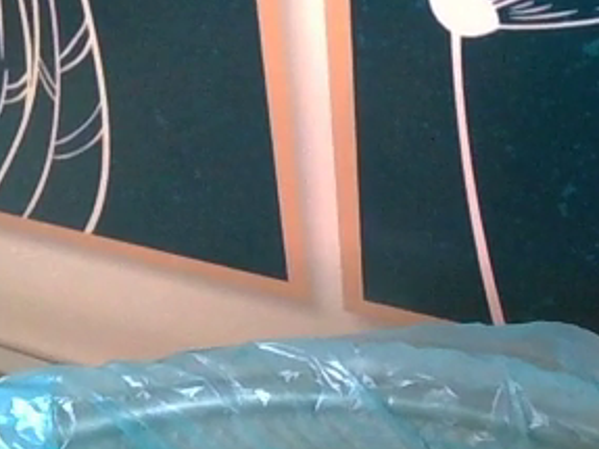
Of the spot at pixel (x=113, y=268) and the spot at pixel (x=541, y=199), which is a longer way from the camera? the spot at pixel (x=113, y=268)
Quick one: depth of the spot at pixel (x=122, y=222)? 475 millimeters
dist the spot at pixel (x=197, y=328) to the spot at pixel (x=541, y=199)? 238 millimeters
how far is it the spot at pixel (x=535, y=287) to the spot at pixel (x=113, y=268) 255 millimeters
What's the z-distance of the spot at pixel (x=241, y=337) from the camera? 489 millimeters
Tell me the distance between the camera and the spot at pixel (x=197, y=328). 503 millimeters
